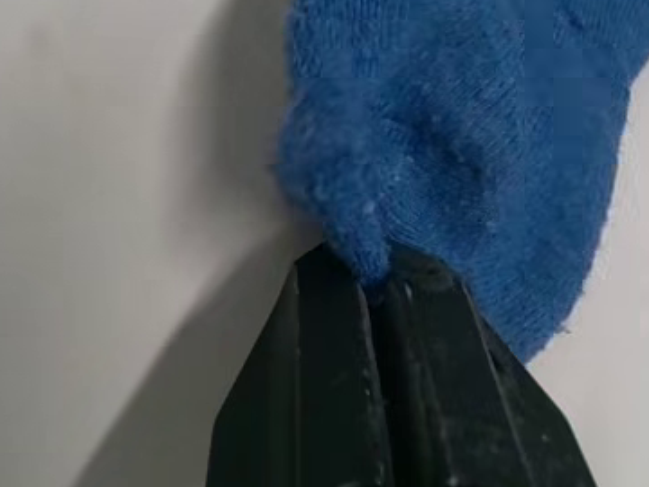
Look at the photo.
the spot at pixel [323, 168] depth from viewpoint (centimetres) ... 8.9
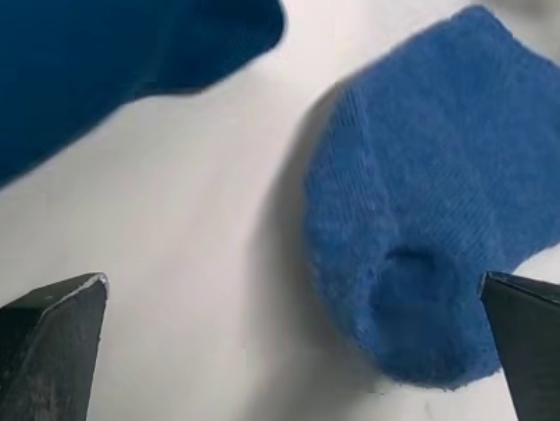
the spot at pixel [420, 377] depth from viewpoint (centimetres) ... 11.5
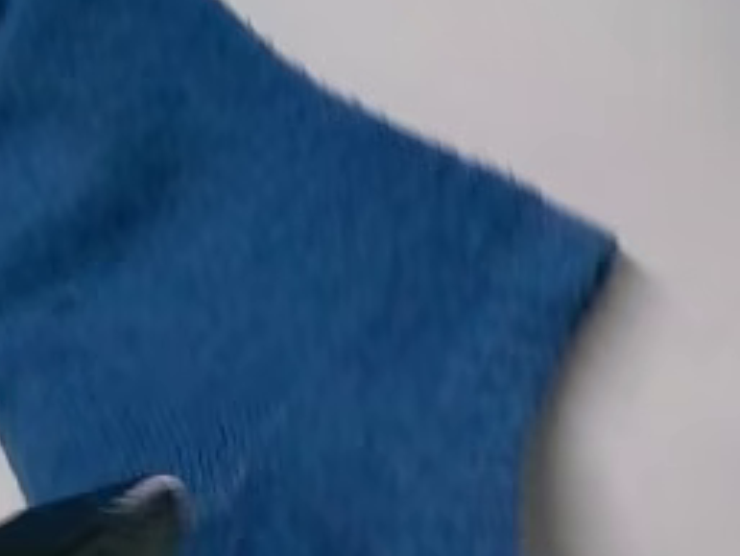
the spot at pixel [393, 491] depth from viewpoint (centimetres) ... 14.0
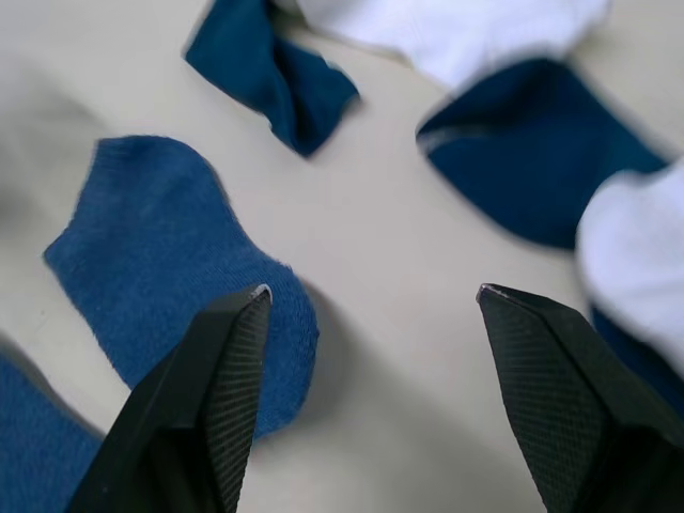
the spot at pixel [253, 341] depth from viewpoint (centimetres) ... 8.5
